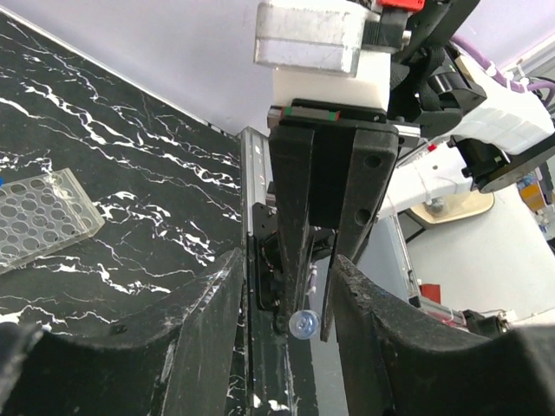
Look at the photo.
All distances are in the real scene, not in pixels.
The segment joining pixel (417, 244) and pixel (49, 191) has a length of 266.9cm.
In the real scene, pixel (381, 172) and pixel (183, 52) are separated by 53.5cm, point to point.
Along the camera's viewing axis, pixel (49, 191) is 39.8cm out.
